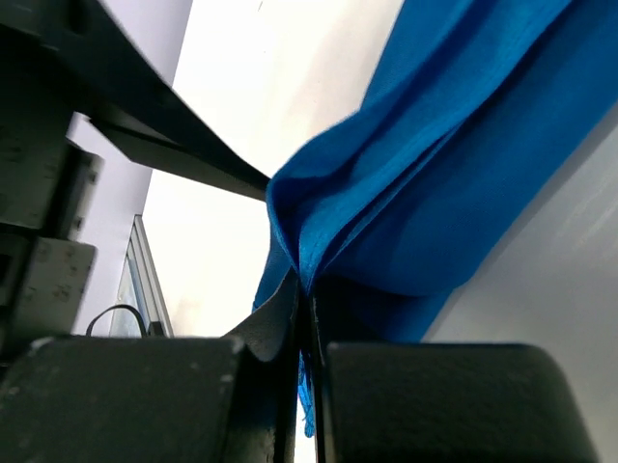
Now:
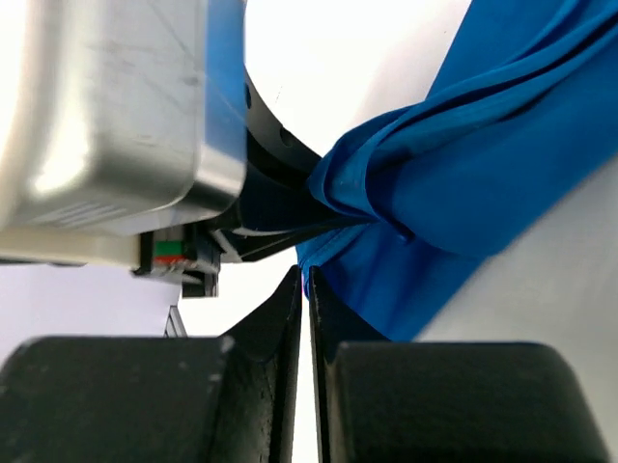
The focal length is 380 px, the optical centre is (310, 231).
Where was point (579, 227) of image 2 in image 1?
[600, 348]
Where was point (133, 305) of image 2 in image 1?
[94, 211]
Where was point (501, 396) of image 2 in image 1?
on the gripper
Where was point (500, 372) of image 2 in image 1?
on the gripper
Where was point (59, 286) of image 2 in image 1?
hidden
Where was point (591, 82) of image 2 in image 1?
out of view
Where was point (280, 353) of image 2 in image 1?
on the gripper
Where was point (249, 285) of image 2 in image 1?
[213, 231]
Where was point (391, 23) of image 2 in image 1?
out of view
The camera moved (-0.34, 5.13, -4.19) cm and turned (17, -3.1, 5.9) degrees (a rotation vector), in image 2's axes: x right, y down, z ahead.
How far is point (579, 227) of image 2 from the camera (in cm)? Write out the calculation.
Same point in image 1: (600, 348)
Lens distortion: small
Corrected for the turn = (600, 348) rotated by (-17, 3.1, -5.9) degrees = (699, 458)
Parallax in y = 458 - 227 = 231 px
Pixels from centre = 458 - 231 = 227 px
Depth = (focal length · move down - pixels from centre · move ahead) / parallax = (380 · 5.13 - 227 · (-4.19)) / 231 = (1949.4 - (-951.13)) / 231 = 2900.53 / 231 = 12.6 cm
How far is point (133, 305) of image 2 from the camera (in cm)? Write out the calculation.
Same point in image 1: (94, 211)
Lens distortion: small
Corrected for the turn = (94, 211) rotated by (-17, 3.1, -5.9) degrees = (118, 346)
Parallax in y = 346 - 305 = 41 px
Pixels from centre = 346 - 231 = 115 px
Depth = (focal length · move down - pixels from centre · move ahead) / parallax = (380 · 5.13 - 115 · (-4.19)) / 41 = (1949.4 - (-481.85)) / 41 = 2431.25 / 41 = 59.3 cm
